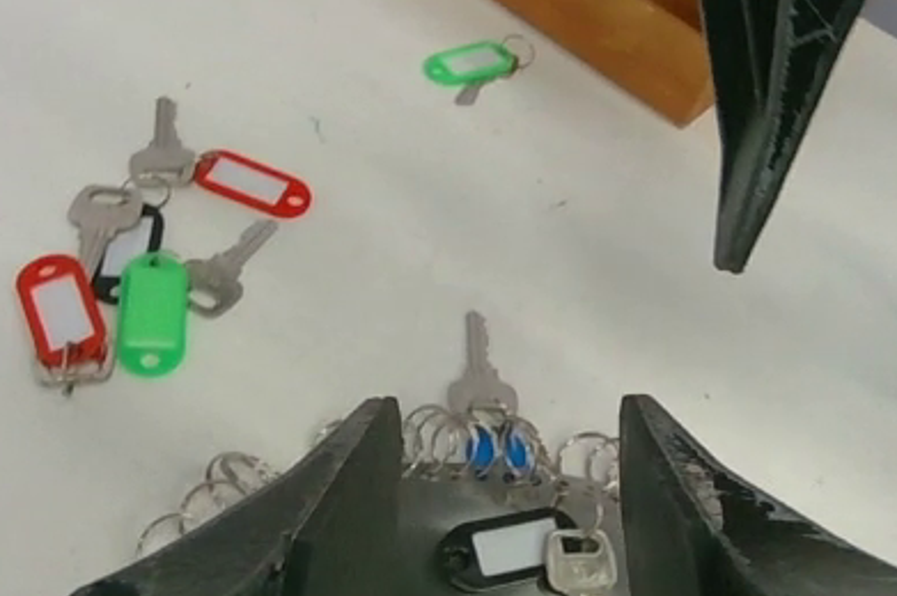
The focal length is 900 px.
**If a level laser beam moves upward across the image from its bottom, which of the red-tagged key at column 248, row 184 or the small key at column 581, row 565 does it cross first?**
The small key.

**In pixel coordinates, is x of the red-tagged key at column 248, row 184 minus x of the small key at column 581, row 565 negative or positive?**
Negative.

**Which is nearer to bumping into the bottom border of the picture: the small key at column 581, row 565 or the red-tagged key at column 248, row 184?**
The small key.

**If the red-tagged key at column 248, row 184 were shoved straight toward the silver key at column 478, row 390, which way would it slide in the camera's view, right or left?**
Right.

